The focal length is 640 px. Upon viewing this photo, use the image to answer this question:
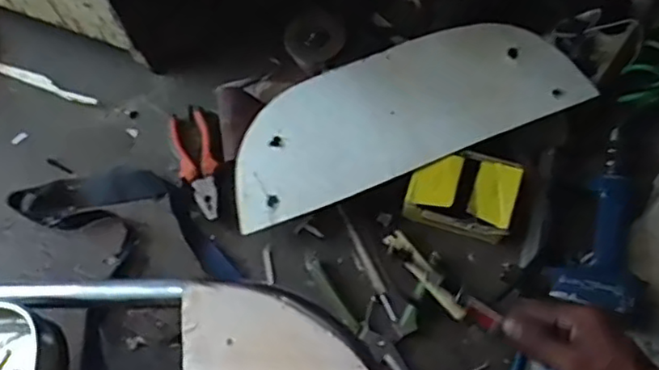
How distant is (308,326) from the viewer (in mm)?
437

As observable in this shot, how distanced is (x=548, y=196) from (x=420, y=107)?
180 mm

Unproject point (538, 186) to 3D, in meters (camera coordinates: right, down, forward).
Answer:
(0.242, 0.001, 0.733)

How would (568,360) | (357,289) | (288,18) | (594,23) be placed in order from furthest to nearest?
(288,18) → (594,23) → (357,289) → (568,360)

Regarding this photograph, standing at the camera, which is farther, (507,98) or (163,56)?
(163,56)

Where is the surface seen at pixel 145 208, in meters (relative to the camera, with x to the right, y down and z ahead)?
(-0.218, 0.027, 0.760)

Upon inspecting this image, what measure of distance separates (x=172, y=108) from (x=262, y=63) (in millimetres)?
135

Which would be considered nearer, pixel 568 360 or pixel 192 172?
pixel 568 360

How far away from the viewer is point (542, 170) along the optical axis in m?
0.752

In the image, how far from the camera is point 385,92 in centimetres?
74.8

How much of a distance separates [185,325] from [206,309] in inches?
0.83

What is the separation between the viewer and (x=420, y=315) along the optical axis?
70.0 centimetres

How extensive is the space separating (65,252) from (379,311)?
0.367 meters

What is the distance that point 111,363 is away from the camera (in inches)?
26.55

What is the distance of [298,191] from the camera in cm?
71.8

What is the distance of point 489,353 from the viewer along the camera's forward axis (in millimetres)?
685

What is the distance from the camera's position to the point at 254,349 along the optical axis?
0.448 metres

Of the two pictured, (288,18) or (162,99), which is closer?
(162,99)

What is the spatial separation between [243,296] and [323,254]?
29.4 centimetres

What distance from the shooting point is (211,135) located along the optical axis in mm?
791

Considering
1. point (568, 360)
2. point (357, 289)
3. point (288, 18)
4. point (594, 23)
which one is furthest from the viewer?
point (288, 18)

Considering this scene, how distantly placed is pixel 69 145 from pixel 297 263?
0.334m

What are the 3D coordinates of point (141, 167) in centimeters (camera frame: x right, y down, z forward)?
(-23.1, -2.2, 79.1)
